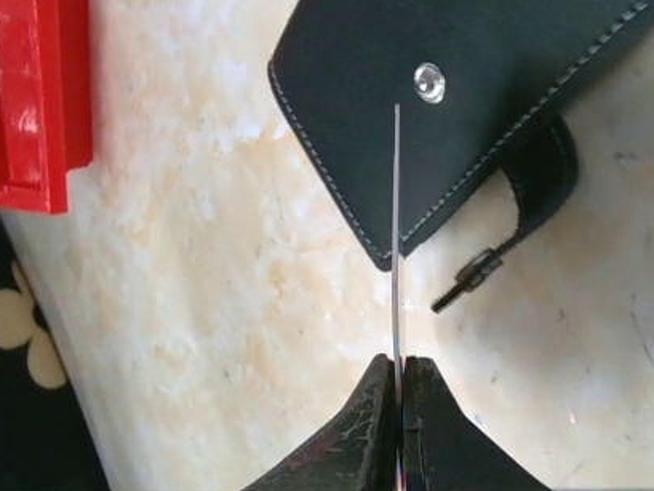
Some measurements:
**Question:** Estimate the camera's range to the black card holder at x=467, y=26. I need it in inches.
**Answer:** Approximately 5.7 inches.

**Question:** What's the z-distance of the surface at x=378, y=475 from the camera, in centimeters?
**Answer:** Maybe 8.2 centimeters.

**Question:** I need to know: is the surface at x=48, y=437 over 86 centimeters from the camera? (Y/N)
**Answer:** N

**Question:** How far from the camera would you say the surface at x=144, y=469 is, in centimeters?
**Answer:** 49.2 centimeters, roughly.

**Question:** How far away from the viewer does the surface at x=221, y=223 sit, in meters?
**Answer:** About 0.302 meters from the camera.

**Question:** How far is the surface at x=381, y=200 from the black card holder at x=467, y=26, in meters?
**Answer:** Around 0.053 meters.

